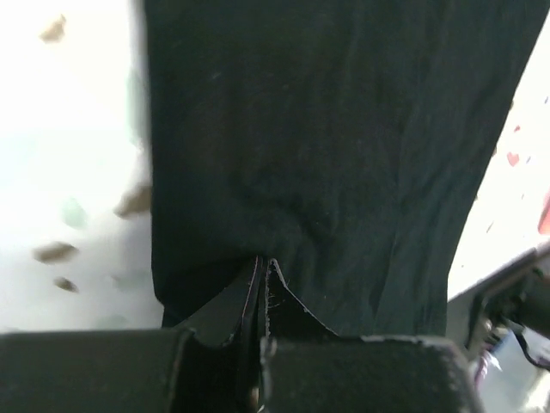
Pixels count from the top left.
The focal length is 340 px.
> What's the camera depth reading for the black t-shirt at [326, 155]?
It's roughly 5.9 in from the lens.
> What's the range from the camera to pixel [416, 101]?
6.8 in from the camera.
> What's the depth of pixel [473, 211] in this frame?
The camera is 10.1 in from pixel [473, 211].
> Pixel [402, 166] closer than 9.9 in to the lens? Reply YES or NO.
YES.
